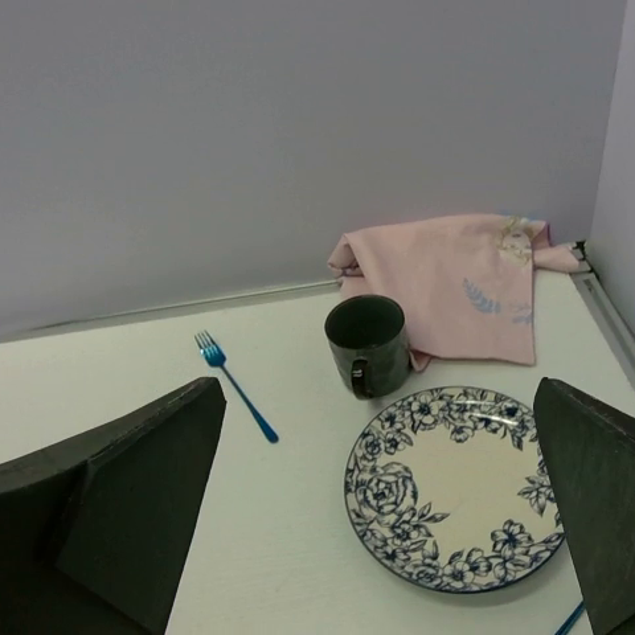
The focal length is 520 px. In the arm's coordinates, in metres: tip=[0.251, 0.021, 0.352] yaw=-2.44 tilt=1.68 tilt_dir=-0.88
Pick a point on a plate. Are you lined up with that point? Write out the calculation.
Plate: pixel (449, 492)
Where the gripper would land if it went straight down: below the image
Error right in the image: about 0.017 m
Error up in the image: about 0.160 m
Image right, in the arm's axes = (cos(yaw), sin(yaw)) = (cos(-2.44), sin(-2.44)) = (-0.764, -0.645)
Image up, in the arm's axes = (-sin(yaw), cos(yaw)) = (0.645, -0.764)
Move = error right * image right + error up * image up = 0.017 * (-0.764, -0.645) + 0.160 * (0.645, -0.764) = (0.090, -0.133) m
Target = tip + move = (0.251, 0.021) + (0.090, -0.133) = (0.341, -0.112) m
Distance to move = sqrt(0.090^2 + (-0.133)^2) = 0.161 m
Lined up (within 0.02 m)? 0.161 >= 0.02, so no
